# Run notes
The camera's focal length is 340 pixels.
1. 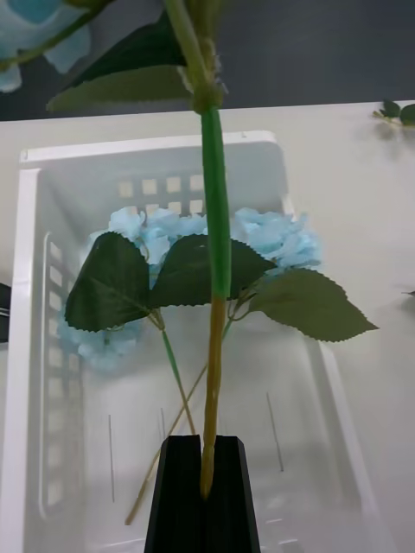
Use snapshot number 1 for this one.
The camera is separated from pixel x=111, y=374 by 0.346m.
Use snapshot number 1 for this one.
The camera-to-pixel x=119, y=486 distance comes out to 0.310m.
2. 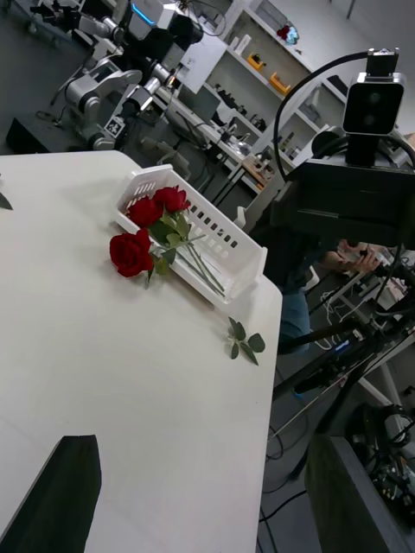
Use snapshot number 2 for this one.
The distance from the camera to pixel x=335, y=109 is 5.143m.
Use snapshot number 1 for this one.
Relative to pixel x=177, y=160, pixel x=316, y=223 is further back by 0.104m.
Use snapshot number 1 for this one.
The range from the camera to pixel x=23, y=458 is 0.225m.
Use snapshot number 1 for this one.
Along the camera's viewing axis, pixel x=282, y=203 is 0.400m out.
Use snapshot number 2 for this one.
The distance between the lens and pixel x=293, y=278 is 1.475m.
